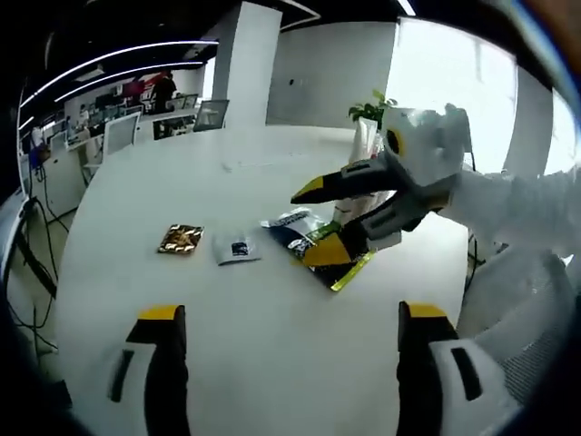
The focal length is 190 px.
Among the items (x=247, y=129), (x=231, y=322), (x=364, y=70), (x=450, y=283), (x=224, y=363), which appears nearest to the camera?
(x=224, y=363)

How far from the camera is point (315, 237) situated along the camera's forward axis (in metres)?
0.295

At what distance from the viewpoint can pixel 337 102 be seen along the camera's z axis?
2.449m

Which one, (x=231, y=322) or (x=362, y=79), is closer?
(x=231, y=322)

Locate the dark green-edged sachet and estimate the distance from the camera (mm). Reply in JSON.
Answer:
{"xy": [333, 275], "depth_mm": 238}

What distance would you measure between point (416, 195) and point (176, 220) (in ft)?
1.117

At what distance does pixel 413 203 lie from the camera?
0.148 metres

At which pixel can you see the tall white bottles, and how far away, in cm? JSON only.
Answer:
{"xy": [364, 142], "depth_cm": 24.6}

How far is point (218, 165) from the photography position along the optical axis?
1.586ft

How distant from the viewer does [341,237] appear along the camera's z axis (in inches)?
6.45

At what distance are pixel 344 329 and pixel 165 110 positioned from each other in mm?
3454

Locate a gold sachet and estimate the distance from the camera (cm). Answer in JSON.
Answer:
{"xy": [180, 239], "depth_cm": 24.9}

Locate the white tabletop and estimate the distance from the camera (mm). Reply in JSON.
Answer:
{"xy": [273, 345], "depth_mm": 158}

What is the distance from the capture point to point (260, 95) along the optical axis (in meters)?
2.514

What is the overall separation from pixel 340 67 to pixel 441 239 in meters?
2.936

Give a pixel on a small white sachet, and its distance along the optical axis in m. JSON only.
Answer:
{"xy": [237, 248], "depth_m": 0.256}

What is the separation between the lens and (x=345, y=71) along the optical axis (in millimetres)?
2137

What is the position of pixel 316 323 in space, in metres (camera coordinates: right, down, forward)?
(0.024, 0.114, 0.185)

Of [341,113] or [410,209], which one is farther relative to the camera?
[341,113]

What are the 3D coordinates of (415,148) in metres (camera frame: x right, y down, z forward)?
(0.092, -0.053, 0.117)

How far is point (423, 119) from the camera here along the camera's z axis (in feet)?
0.350

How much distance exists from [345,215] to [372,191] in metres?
0.112
